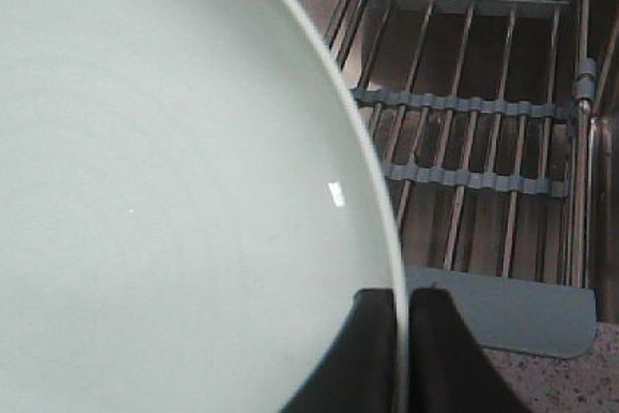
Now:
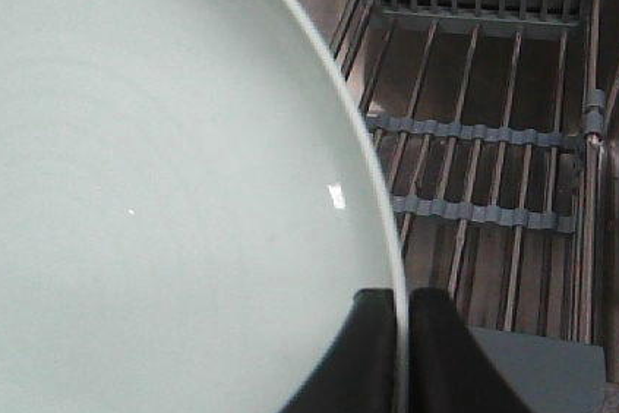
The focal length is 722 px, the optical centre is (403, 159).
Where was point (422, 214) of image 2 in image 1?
[421, 181]
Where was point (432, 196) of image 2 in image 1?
[430, 165]
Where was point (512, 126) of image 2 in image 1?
[507, 99]
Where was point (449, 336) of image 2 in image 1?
on the gripper
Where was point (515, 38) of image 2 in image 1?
[510, 17]
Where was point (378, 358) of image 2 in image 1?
on the gripper
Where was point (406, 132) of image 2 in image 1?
[404, 105]
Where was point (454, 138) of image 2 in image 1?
[451, 110]
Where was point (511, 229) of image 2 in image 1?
[507, 194]
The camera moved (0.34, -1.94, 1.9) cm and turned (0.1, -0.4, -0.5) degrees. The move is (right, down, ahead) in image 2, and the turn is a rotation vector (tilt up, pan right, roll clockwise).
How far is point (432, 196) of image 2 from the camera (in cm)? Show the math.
Same point in image 1: (430, 165)
Lens distortion: small
With the camera's turn undone = (430, 165) rotated by (-0.1, 0.4, 0.5) degrees = (435, 167)
Shift in y = 167 - 196 = -29 px
Pixels from centre = 167 - 159 = 8 px
Depth = (focal length × move down - pixels from centre × move ahead) / shift = (722 × (-1.94) - 8 × 1.9) / (-29) = (-1400.68 - 15.2) / (-29) = -1415.88 / (-29) = 48.8 cm
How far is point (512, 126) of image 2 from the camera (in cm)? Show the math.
Same point in image 1: (507, 99)
Lens distortion: small
With the camera's turn undone = (507, 99) rotated by (-0.1, 0.4, 0.5) degrees = (513, 101)
Shift in y = 101 - 126 = -25 px
Pixels from centre = 101 - 159 = -58 px
Depth = (focal length × move down - pixels from centre × move ahead) / shift = (722 × (-1.94) - (-58) × 1.9) / (-25) = (-1400.68 - (-110.2)) / (-25) = -1290.48 / (-25) = 51.6 cm
